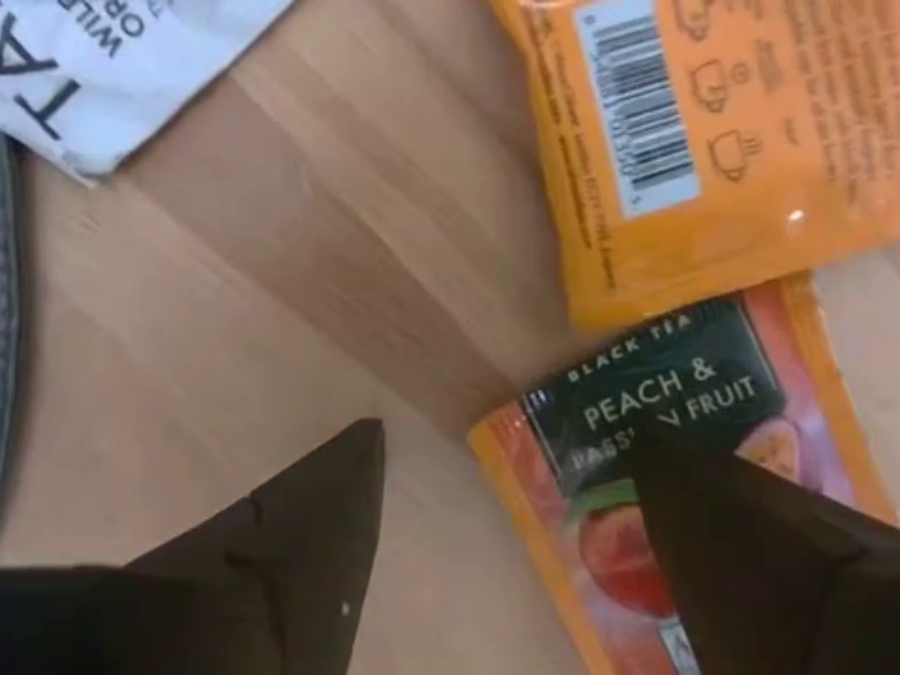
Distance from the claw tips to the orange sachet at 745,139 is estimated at 6 cm.
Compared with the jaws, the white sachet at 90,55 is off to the left.
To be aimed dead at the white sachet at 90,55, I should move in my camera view up.
